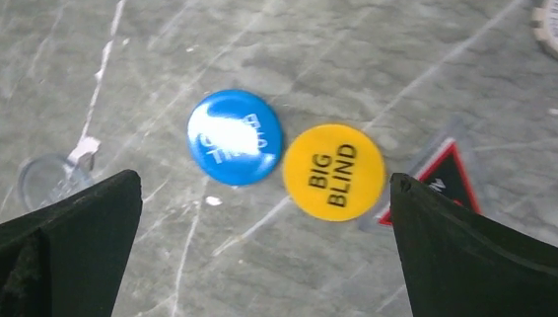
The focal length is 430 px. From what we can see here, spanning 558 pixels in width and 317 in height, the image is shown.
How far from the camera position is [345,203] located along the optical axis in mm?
215

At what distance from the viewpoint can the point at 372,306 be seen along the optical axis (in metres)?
0.23

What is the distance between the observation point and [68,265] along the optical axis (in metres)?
0.10

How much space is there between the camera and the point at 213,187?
9.24 inches

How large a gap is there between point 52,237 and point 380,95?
0.498 ft

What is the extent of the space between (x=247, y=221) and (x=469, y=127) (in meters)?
0.12

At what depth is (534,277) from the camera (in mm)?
65

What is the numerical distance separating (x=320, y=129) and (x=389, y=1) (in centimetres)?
6.7

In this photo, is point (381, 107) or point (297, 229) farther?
point (297, 229)

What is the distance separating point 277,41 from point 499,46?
0.328ft

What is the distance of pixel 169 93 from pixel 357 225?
0.12 meters

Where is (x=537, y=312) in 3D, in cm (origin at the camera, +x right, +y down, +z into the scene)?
(3.8, 2.3, 6.4)

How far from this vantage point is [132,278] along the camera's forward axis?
0.27 m

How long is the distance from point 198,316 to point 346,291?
0.299 feet

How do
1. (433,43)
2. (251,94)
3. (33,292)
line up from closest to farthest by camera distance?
(33,292) → (433,43) → (251,94)

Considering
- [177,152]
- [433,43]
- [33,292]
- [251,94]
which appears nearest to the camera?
[33,292]

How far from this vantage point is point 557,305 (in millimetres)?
59

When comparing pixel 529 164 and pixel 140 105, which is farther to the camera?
pixel 140 105

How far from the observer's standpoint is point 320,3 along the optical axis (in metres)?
0.20

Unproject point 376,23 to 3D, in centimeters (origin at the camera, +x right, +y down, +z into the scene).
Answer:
(4.5, -6.2, 19.2)

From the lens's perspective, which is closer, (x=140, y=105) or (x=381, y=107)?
(x=381, y=107)

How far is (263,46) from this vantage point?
206 mm

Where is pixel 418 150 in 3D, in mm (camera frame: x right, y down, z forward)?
(67, -4, 205)
